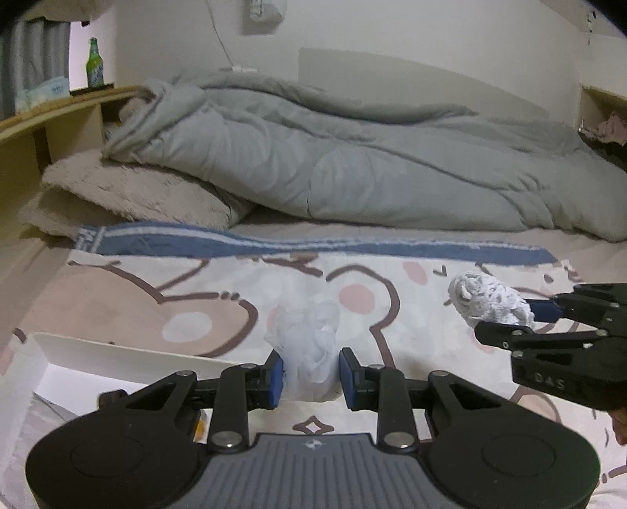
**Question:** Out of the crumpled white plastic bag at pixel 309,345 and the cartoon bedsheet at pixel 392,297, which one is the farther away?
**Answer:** The cartoon bedsheet

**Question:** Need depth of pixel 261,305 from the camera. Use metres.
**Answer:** 0.366 m

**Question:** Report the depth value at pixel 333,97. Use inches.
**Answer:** 27.3 in

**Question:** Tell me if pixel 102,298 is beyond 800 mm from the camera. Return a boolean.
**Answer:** False

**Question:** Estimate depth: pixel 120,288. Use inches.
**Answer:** 14.1 in

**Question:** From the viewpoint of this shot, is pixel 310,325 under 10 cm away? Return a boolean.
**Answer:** False

